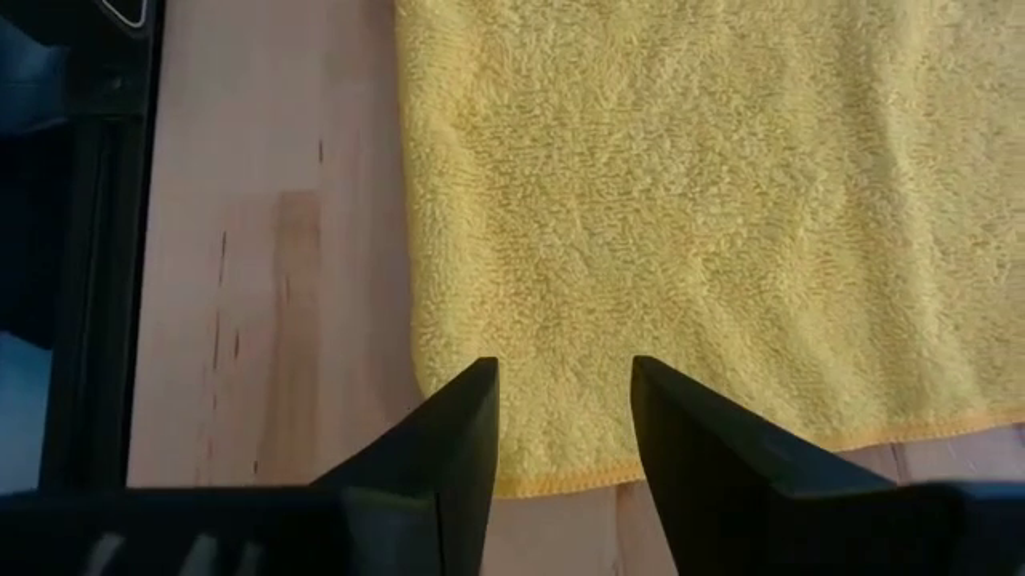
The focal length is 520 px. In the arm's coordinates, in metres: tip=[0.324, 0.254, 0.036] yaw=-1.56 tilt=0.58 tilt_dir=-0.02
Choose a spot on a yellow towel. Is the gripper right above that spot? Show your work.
Yellow towel: pixel (713, 173)
Spot straight below the gripper: (548, 386)
Offset right in the image ≈ 0.053 m
Offset up in the image ≈ 0.068 m
Image right, in the arm's axes = (cos(yaw), sin(yaw)) = (cos(-1.56), sin(-1.56)) = (0.011, -1.000)
Image up, in the arm's axes = (-sin(yaw), cos(yaw)) = (1.000, 0.011)
Move = offset right × image right + offset up × image up = 0.053 × (0.011, -1.000) + 0.068 × (1.000, 0.011) = (0.069, -0.052) m
New position = tip + move = (0.324, 0.254) + (0.069, -0.052) = (0.393, 0.202) m
Distance to move = √(0.069² + (-0.052)²) = 0.086 m
Lined up (within 0.02 m)? 0.086 ≥ 0.02, so no
